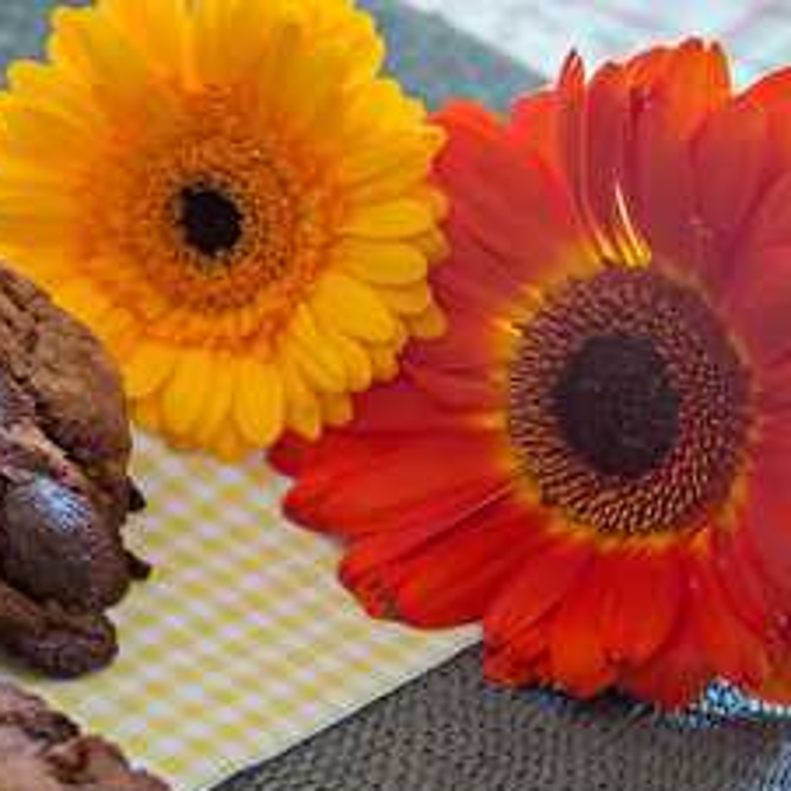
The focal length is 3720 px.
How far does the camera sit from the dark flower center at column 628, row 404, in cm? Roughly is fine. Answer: 45 cm.
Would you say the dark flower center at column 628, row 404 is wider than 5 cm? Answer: No.
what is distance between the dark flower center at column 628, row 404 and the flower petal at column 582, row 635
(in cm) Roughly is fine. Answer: 3 cm.
